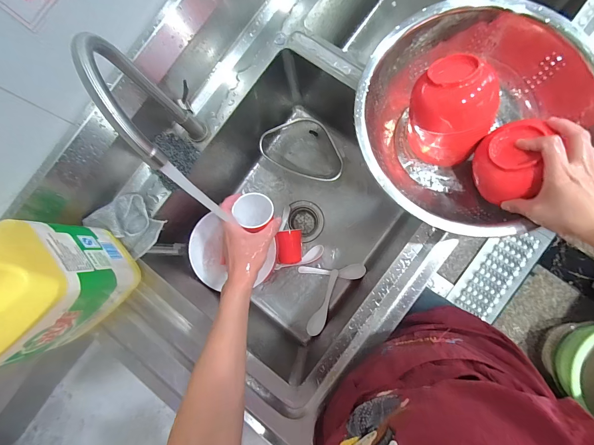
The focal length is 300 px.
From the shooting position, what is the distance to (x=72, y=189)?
498mm

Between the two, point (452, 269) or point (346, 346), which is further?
point (452, 269)

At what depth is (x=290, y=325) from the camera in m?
0.757

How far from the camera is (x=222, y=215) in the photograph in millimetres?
459

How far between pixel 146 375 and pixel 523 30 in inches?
33.15

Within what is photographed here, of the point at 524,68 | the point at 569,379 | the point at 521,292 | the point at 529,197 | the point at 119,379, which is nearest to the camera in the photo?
the point at 529,197

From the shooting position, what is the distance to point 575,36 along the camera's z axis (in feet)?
1.347

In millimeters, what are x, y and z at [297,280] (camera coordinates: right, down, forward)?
(2, 151, 776)

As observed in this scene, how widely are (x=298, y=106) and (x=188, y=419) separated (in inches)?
28.97

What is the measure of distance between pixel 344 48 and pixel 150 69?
0.549 metres

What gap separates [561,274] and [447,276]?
1.429ft

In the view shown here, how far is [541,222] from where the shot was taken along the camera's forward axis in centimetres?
37.4

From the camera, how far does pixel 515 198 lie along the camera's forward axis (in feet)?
1.369

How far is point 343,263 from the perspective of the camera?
77.3 centimetres

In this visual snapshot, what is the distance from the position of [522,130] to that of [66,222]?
728 millimetres

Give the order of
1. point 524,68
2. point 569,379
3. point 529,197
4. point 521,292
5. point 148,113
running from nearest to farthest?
point 529,197
point 524,68
point 148,113
point 569,379
point 521,292

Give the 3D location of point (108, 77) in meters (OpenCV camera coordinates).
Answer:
(-0.308, -0.236, 0.488)

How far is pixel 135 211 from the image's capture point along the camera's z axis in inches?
22.68

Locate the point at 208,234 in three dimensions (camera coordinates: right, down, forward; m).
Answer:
(-0.211, 0.029, 0.713)

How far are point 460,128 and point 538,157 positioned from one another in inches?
4.33

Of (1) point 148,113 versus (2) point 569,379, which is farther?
(2) point 569,379

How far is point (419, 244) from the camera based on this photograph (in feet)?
1.698

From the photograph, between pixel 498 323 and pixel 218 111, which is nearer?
pixel 218 111
